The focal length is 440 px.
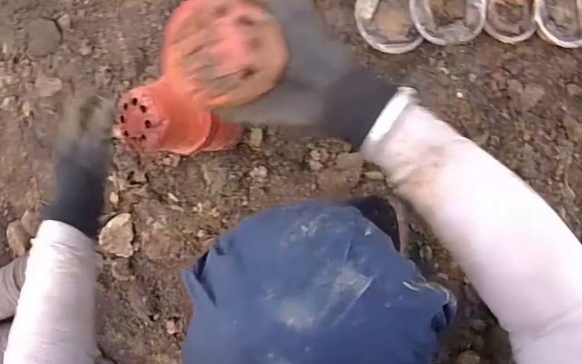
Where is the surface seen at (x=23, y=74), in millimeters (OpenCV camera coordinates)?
(-534, -205, 737)

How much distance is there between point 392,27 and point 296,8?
27.9 centimetres

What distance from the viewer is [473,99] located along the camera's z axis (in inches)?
21.66

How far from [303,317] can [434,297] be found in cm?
8.9

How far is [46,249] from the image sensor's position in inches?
13.94

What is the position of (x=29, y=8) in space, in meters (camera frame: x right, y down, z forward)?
(-0.495, -0.320, 0.673)

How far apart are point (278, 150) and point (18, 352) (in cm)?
42.2

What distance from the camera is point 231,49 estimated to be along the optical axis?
0.829ft

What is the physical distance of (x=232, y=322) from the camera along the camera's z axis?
0.721ft

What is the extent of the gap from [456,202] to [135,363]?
79.0 cm

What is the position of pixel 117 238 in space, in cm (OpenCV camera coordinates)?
(-29.8, 10.2, 71.2)

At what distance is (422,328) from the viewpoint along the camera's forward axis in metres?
0.25

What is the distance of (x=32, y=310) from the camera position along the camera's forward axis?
326mm

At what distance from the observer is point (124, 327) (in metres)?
0.81

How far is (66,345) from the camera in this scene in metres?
0.33

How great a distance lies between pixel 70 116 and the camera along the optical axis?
1.412 ft
